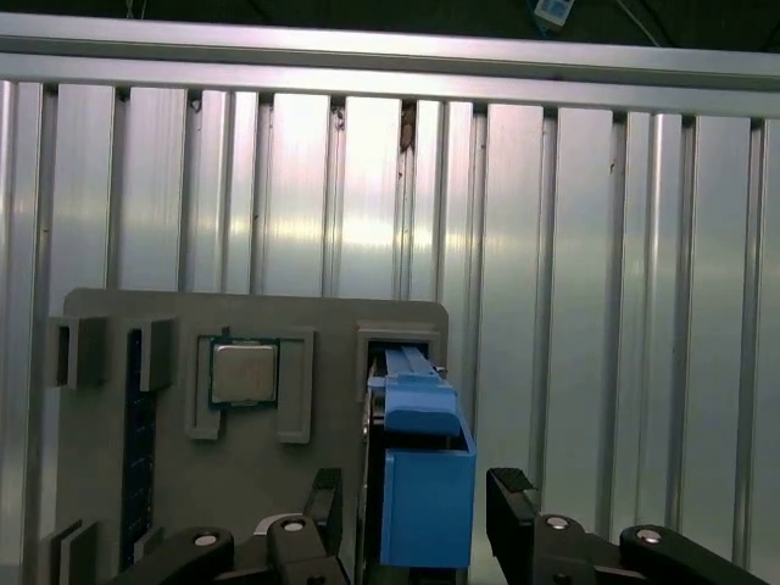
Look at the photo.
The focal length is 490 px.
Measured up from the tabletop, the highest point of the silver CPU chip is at 2.1 cm.
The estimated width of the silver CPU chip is 3.2 cm.
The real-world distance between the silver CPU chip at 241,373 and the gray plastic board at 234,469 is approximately 5.4 cm.
